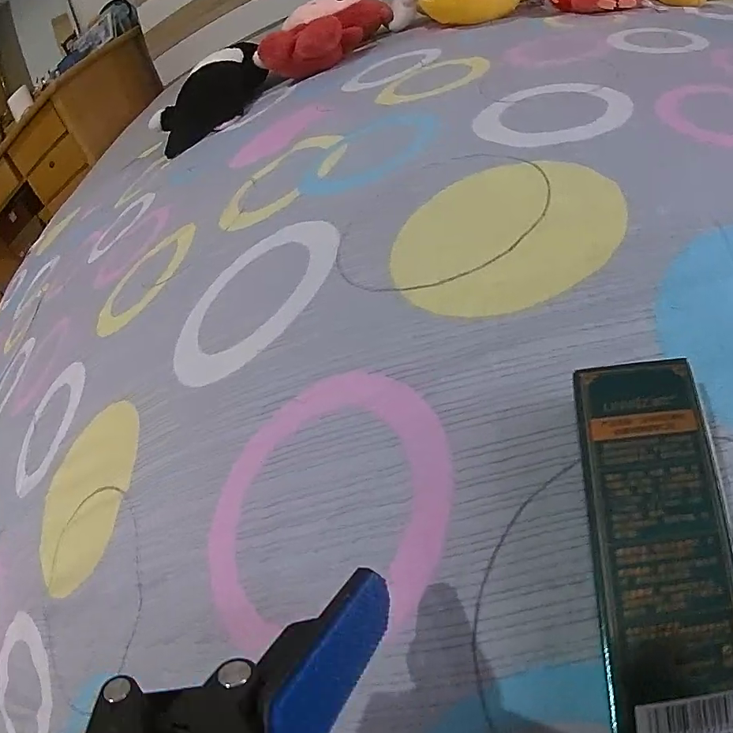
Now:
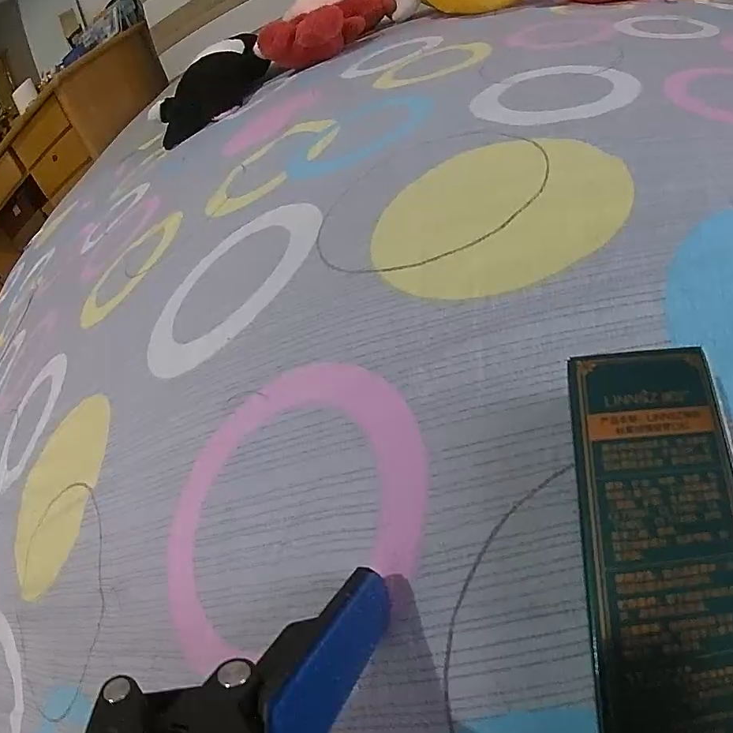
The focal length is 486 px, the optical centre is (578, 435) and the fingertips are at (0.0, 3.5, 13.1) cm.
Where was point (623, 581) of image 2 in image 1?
[622, 554]
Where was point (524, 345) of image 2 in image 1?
[535, 358]
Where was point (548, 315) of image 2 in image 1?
[556, 331]
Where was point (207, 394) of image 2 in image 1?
[240, 401]
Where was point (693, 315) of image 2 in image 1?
[681, 329]
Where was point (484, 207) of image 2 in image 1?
[492, 230]
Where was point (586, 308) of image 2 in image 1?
[589, 326]
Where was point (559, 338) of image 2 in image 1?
[565, 351]
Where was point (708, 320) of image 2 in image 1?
[694, 334]
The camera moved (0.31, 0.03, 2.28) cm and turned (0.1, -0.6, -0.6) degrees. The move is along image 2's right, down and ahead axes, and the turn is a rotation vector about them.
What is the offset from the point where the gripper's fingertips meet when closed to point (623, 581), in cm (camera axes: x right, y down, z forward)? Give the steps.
In image 1: (622, 554)
Lens distortion: too large to triangulate
Depth by eye ~ 9.0 cm
Right of the camera = (x - centre x) * depth / focal length = (623 - 578) * 9.0 / 486 = 0.8 cm
Down from the camera = (y - centre y) * depth / focal length = (581 - 435) * 9.0 / 486 = 2.7 cm
From the fingertips = (right, down, depth) - fingertips = (0.8, 2.7, 9.0) - (0.0, 3.5, 13.1) = (0.8, -0.8, -4.1) cm
Would closing now pinch that exact spot? maybe
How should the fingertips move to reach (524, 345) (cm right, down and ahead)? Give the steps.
In image 1: (535, 358)
Lens distortion: small
Without the rotation = (535, 358) rotated by (-0.1, 0.6, 0.6) degrees = (541, 359)
Disparity in x = 541 - 524 = 17 px
Pixels from centre = 541 - 578 = -37 px
Depth = (focal length * move right - pixels from centre * move ahead) / disparity = (486 * 0.31 - (-37) * 2.28) / 17 = (150.66 - (-84.36)) / 17 = 235.02 / 17 = 13.8 cm
Right of the camera = (x - centre x) * depth / focal length = (524 - 578) * 13.8 / 486 = -1.5 cm
Down from the camera = (y - centre y) * depth / focal length = (345 - 435) * 13.8 / 486 = -2.6 cm
From the fingertips = (right, down, depth) - fingertips = (-1.5, -2.6, 13.8) - (0.0, 3.5, 13.1) = (-1.5, -6.1, 0.7) cm
Would closing now pinch that exact spot? no
